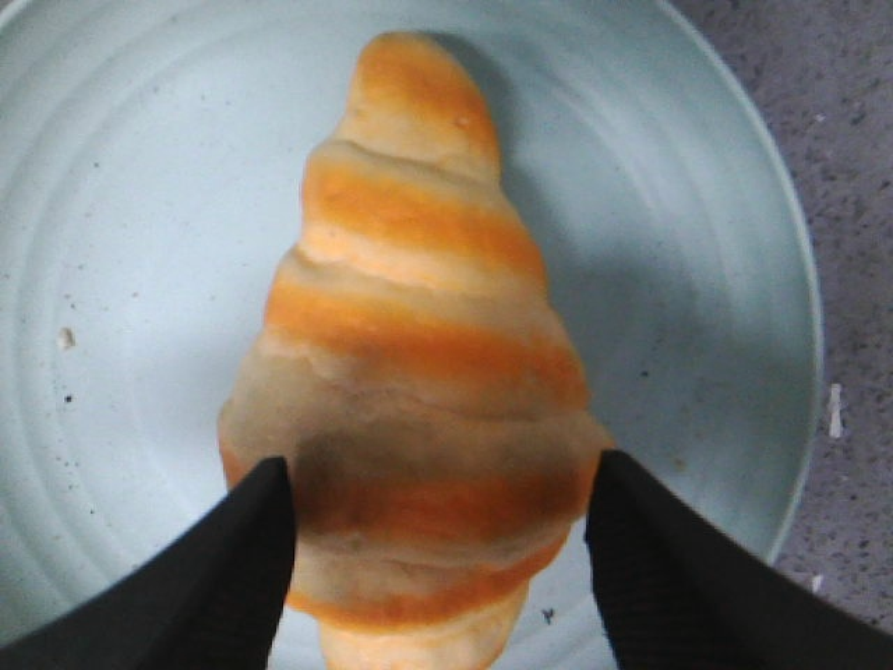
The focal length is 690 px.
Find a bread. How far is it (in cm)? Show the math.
Position in the image: (410, 373)
Edge pixels: (219, 430), (549, 308)
Size in the image = √((549 − 219)² + (430 − 308)²) = 352 px
Actual size ≈ 7.2 cm
Distance from the camera = focal length × actual size / size in the image = 690 × 7.2 / 352 = 14.1 cm
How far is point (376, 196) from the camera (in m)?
0.14
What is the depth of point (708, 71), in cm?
16.3
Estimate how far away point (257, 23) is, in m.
0.15
